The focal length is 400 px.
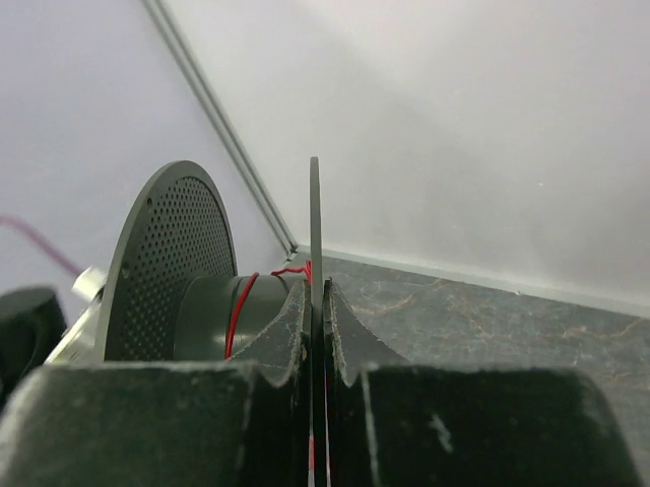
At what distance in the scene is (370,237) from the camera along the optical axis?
85.5 cm

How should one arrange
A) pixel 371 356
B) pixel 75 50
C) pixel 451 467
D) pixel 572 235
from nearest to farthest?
pixel 451 467 → pixel 371 356 → pixel 572 235 → pixel 75 50

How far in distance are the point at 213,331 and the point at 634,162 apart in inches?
20.80

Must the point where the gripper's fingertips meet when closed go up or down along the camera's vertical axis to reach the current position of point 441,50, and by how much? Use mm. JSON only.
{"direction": "up", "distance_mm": 268}

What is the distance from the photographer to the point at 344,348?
0.281 ft

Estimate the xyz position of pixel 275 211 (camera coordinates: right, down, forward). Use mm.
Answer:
(-118, -81, 989)

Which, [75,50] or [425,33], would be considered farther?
[75,50]

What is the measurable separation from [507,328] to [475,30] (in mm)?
430

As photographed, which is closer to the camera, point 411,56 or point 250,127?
point 411,56

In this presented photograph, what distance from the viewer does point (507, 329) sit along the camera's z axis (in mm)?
621

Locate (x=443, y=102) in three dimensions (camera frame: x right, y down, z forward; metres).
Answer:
(0.168, -0.198, 0.554)

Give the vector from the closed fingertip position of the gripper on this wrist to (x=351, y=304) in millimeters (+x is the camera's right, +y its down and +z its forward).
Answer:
(59, 102, 639)

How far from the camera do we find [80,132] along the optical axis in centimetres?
66.8

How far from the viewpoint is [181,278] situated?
0.589 ft

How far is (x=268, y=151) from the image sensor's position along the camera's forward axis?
0.85 m

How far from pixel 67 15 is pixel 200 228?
0.66 meters

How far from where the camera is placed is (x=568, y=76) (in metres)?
0.45

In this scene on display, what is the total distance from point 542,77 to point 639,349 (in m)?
0.38

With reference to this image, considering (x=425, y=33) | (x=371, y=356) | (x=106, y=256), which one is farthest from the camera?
(x=106, y=256)

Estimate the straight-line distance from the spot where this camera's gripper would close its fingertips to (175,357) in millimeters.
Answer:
69

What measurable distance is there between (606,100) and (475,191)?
0.696 feet

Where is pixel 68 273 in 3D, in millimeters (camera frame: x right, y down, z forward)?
(-442, 51, 683)

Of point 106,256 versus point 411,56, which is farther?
point 106,256

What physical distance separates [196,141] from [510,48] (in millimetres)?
611

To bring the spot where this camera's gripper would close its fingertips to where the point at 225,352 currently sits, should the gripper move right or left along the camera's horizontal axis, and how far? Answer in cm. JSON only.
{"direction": "left", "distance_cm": 3.9}

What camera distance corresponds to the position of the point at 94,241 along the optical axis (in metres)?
0.71

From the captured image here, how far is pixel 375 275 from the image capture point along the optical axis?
829 millimetres
